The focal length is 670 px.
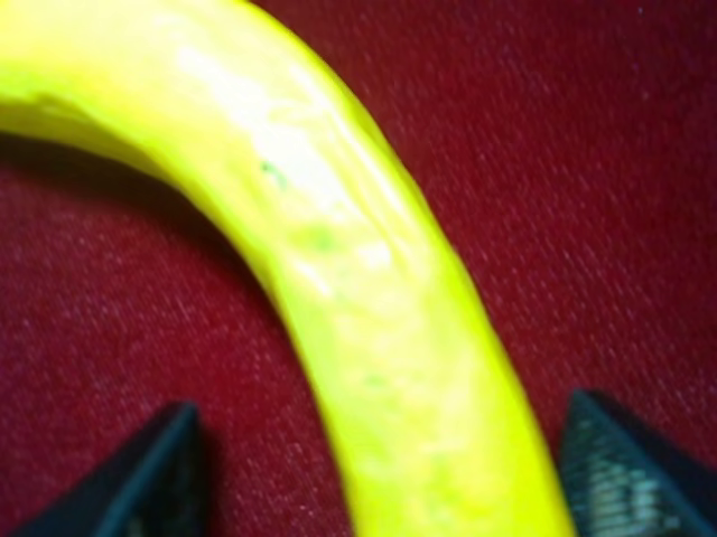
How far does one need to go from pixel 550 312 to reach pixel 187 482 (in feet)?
0.25

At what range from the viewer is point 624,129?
0.14 meters

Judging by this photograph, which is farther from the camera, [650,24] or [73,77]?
[650,24]

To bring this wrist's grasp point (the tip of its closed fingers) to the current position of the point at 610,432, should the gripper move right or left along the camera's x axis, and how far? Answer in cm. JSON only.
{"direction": "right", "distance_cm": 3.2}

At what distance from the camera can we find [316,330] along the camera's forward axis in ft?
0.32

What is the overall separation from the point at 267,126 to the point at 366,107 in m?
0.05

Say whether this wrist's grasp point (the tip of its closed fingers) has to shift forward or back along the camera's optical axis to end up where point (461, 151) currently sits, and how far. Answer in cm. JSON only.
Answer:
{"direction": "forward", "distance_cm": 2.0}

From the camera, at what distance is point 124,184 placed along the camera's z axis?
0.442ft

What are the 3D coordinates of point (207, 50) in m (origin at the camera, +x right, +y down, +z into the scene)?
(-0.022, -0.033, 0.100)

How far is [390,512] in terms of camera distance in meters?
0.09

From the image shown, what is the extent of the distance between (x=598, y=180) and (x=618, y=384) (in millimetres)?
41

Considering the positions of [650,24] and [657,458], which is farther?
[650,24]

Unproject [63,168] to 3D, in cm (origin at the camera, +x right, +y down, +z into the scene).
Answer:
(-5.8, -2.1, 13.5)

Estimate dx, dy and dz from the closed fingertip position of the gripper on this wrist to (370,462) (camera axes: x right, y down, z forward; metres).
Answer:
(-0.003, -0.004, -0.025)

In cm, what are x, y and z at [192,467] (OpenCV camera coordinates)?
(-2.4, 2.8, 9.9)

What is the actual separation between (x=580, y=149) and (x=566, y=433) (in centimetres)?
6.6

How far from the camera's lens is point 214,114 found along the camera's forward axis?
98 millimetres

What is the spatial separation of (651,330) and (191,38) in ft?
0.33

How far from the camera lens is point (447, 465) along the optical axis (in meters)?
0.09

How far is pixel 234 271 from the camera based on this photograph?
0.437 feet

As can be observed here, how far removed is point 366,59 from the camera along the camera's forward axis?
0.466ft

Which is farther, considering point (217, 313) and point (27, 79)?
point (217, 313)

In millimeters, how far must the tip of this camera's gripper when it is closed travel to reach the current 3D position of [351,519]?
18

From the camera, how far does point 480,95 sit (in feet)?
0.47

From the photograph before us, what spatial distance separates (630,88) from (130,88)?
3.99 inches
